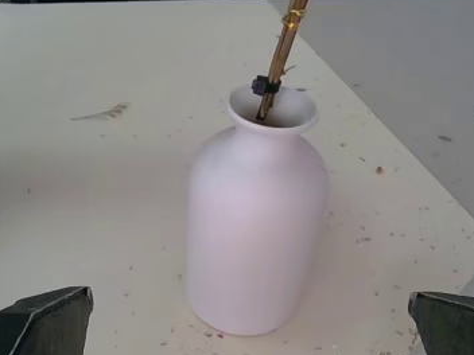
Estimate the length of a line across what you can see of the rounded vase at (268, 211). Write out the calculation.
Actual size ≈ 7.6 cm
Opposite edges: (187, 209), (326, 213)
Size in pixels = √((326 − 187)² + (213 − 209)²) = 139 px
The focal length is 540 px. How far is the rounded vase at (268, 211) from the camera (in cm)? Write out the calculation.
Distance = focal length × actual size / size in pixels = 540 × 7.6 / 139 = 29.5 cm
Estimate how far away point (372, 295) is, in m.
0.370
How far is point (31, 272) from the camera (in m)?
0.357
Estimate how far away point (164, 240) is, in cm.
39.0
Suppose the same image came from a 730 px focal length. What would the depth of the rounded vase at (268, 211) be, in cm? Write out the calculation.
Distance = focal length × actual size / size in pixels = 730 × 7.6 / 139 = 39.9 cm
